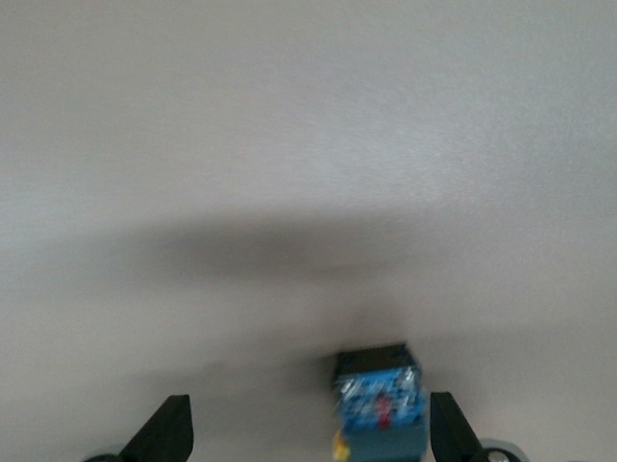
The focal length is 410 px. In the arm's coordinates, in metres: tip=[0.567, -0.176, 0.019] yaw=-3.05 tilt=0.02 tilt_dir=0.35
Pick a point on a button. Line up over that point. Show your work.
Button: at (380, 417)
Spot straight below the gripper: (314, 377)
Error right in the picture ≈ 0.027 m
Error up in the picture ≈ -0.001 m
Picture right, in the arm's axes = (cos(yaw), sin(yaw)) = (cos(-3.05), sin(-3.05)) = (-0.996, -0.091)
Picture up, in the arm's axes = (-sin(yaw), cos(yaw)) = (0.091, -0.996)
Move = error right * picture right + error up * picture up = 0.027 * (-0.996, -0.091) + (-0.001) * (0.091, -0.996) = (-0.027, -0.001) m
Goal = tip + move = (0.567, -0.176) + (-0.027, -0.001) = (0.540, -0.177) m
Distance to move = sqrt((-0.027)^2 + (-0.001)^2) = 0.027 m
Lined up to begin with (within 0.02 m)? 0.027 >= 0.02, so no
